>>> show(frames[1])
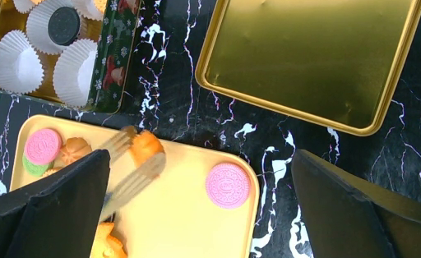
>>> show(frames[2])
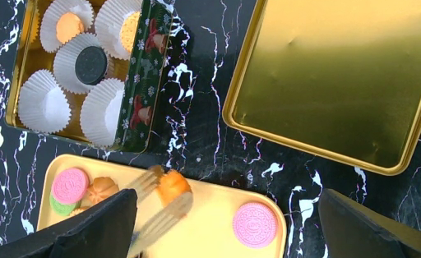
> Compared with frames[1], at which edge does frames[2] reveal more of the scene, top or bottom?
top
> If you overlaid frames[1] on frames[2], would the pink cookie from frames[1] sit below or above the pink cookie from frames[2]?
above
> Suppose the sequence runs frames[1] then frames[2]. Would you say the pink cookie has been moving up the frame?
no
